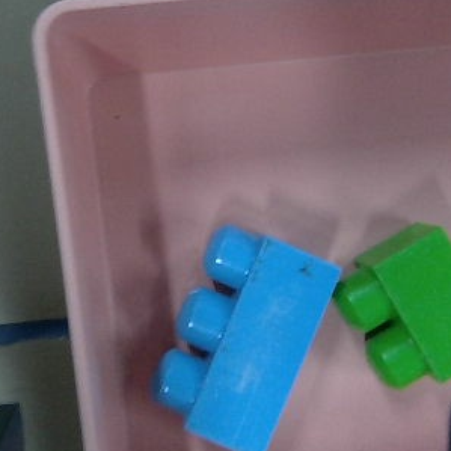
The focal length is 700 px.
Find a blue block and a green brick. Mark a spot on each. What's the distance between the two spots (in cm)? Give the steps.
Blue block: pixel (254, 332), depth: about 30.9 cm
Green brick: pixel (412, 296), depth: about 31.3 cm
Difference in the image plane: about 7.3 cm
Depth difference = 31.3 - 30.9 = 0.4 cm
Distance = sqrt(difference in the image plane^2 + depth difference^2) = sqrt(7.3^2 + 0.4^2) = 7.3 cm
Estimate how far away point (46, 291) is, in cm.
33.9
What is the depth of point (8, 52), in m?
0.342
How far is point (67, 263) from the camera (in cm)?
23.6
